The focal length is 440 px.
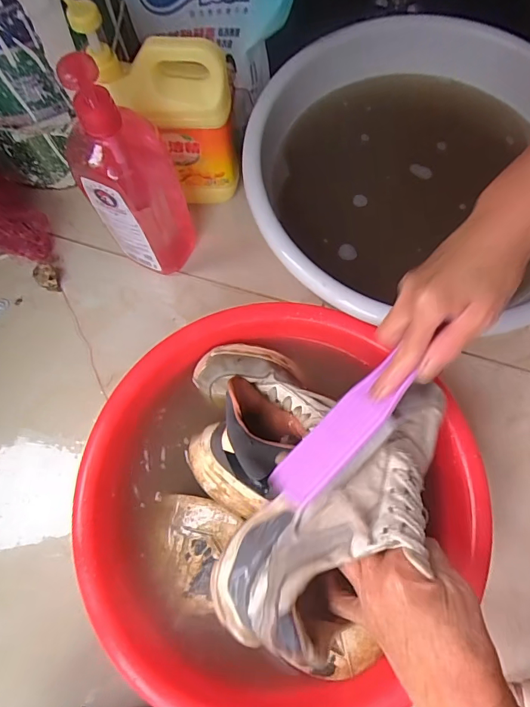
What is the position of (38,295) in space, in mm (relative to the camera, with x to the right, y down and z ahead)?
(-303, -78, 592)

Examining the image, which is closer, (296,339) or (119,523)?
(119,523)

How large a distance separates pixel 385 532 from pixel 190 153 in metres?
0.462

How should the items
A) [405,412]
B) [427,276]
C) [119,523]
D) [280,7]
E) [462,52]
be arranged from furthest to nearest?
[462,52] → [280,7] → [119,523] → [405,412] → [427,276]

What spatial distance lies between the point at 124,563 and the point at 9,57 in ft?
1.675

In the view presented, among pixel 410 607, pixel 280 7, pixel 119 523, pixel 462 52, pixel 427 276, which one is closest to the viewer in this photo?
pixel 410 607

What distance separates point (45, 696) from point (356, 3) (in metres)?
0.898

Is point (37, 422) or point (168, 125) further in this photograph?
point (37, 422)

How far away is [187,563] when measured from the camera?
418mm

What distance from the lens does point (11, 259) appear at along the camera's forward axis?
588 millimetres

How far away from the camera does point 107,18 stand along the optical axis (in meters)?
0.509

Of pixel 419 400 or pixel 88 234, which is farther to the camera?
pixel 88 234

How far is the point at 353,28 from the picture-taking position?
520 millimetres

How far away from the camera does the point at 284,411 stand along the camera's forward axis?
463mm

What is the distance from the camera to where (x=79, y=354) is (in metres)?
0.570

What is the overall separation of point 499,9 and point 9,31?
55.2cm

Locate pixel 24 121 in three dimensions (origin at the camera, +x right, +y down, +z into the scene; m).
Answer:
(-0.281, -0.271, 0.518)

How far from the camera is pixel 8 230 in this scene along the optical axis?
54.6 centimetres

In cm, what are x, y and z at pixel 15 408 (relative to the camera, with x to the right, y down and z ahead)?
(-31.0, 6.9, 55.0)

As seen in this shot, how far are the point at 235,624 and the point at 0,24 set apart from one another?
0.567 metres

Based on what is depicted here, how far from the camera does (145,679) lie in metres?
0.355

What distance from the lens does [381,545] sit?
29.6 cm

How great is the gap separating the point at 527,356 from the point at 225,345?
0.389 m
